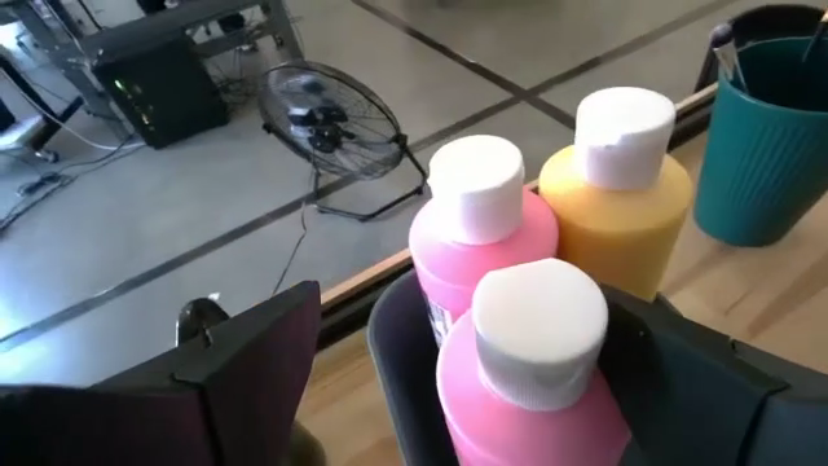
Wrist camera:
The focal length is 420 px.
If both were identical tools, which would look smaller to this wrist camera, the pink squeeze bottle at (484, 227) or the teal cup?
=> The teal cup
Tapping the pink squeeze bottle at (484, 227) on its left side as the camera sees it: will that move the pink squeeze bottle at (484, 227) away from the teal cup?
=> No
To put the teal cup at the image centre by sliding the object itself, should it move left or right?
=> Left
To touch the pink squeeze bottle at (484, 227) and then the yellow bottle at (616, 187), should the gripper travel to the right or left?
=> Right
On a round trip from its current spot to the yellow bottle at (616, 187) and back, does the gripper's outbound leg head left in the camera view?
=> No
